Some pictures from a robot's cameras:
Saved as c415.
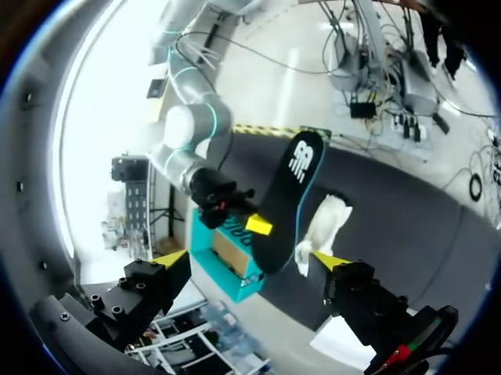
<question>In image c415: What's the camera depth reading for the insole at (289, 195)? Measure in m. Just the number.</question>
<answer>0.24</answer>
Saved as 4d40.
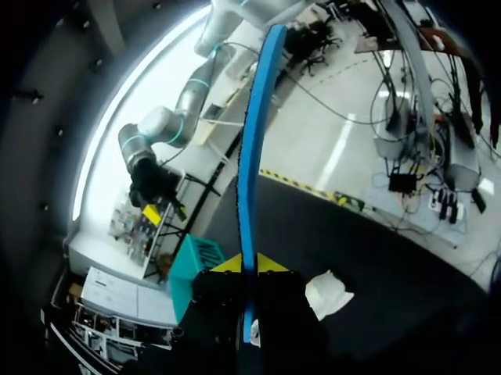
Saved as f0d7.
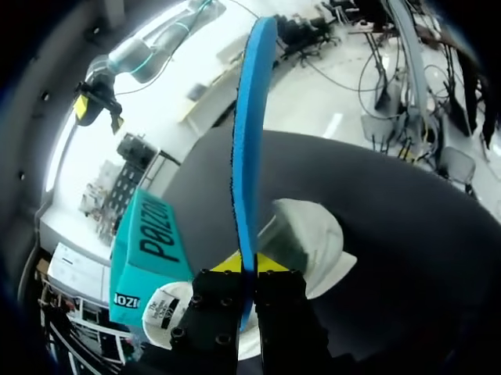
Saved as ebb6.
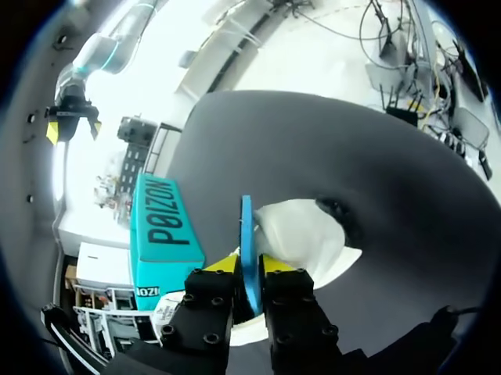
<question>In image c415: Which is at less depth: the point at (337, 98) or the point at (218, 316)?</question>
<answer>point at (337, 98)</answer>
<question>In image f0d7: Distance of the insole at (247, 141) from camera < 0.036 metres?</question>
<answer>nope</answer>
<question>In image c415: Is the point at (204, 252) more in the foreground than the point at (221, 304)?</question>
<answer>yep</answer>
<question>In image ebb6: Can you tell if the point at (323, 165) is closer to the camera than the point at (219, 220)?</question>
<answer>yep</answer>
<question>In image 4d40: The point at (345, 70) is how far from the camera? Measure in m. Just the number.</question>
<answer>1.66</answer>
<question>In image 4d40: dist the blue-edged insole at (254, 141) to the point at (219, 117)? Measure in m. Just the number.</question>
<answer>2.68</answer>
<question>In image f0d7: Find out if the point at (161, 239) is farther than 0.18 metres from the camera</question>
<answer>yep</answer>
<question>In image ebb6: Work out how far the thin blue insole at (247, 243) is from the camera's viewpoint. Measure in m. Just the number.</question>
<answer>0.10</answer>
